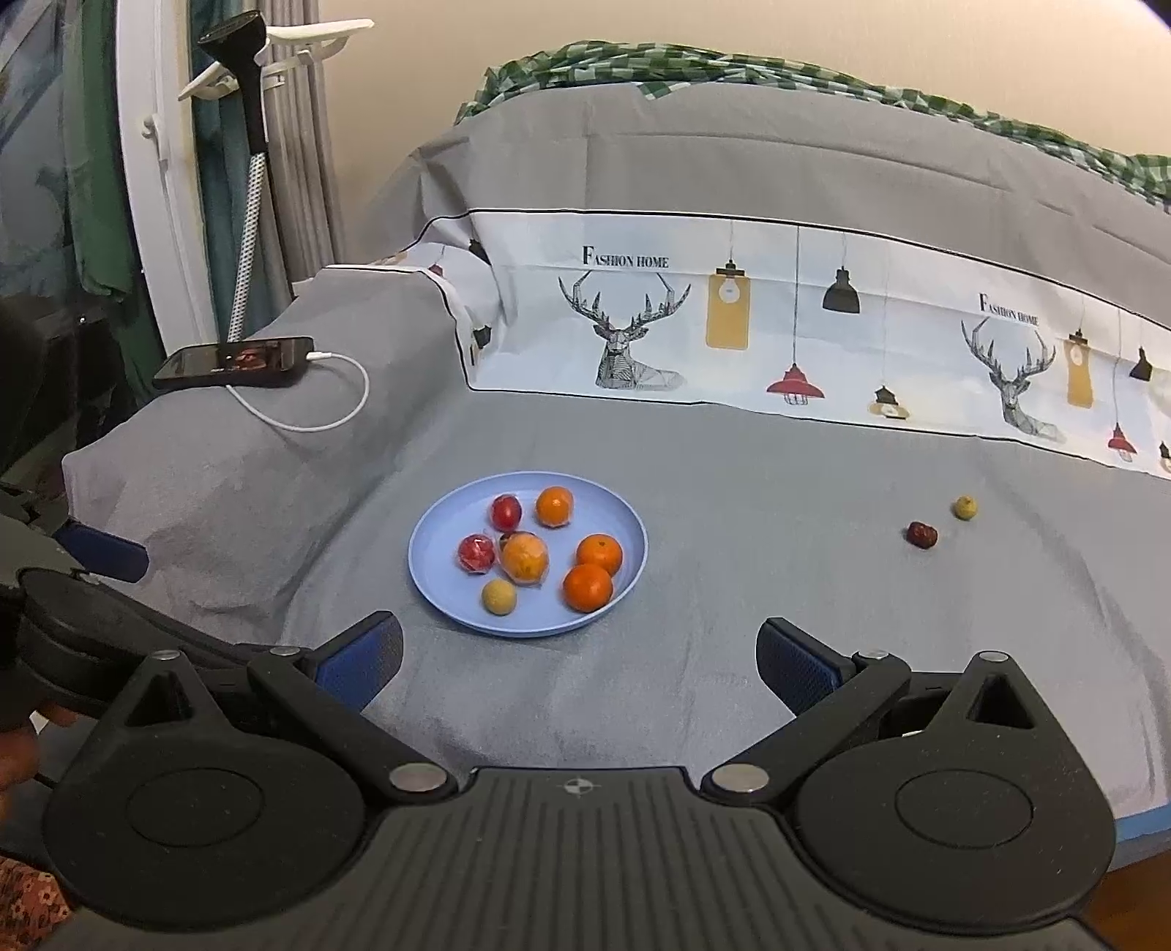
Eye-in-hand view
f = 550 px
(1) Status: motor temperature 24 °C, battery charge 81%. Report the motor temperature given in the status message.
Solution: The motor temperature is 24 °C.
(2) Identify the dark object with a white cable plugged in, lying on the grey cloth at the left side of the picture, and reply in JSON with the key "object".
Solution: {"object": "smartphone"}
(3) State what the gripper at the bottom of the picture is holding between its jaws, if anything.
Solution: The gripper is not holding anything.
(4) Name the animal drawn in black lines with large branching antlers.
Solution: It is a deer.
(5) gripper aperture needed for the wrapped pale orange fruit located at (x=524, y=558) (centimeters)?
Solution: 4.1cm.
